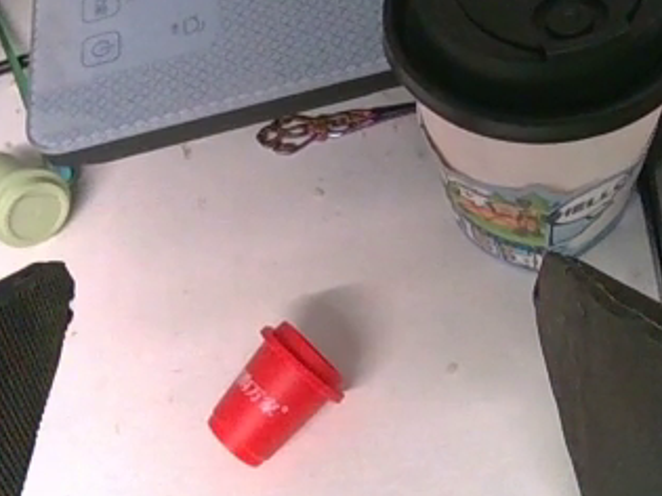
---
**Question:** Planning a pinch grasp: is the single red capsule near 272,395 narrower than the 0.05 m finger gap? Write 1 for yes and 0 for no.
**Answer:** 1

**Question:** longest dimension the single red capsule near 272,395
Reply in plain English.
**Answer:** That's around 0.045 m.

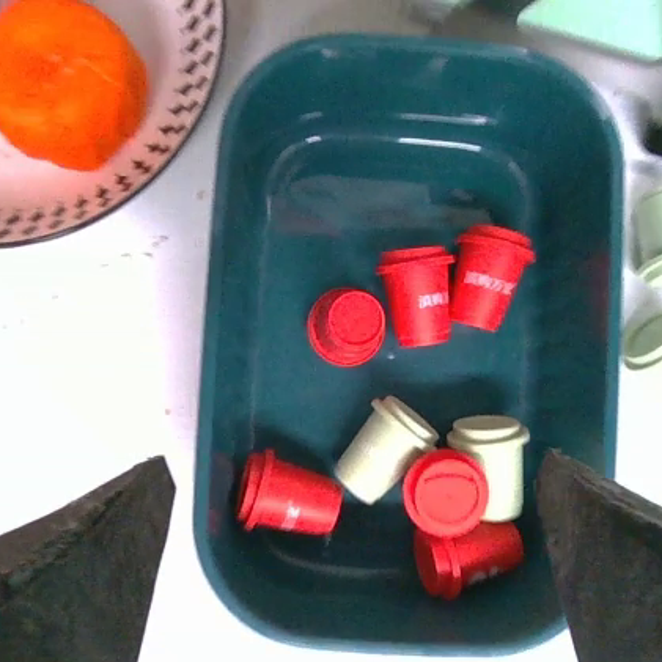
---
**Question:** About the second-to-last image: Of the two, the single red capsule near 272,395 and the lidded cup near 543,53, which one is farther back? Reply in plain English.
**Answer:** The farther one is the single red capsule.

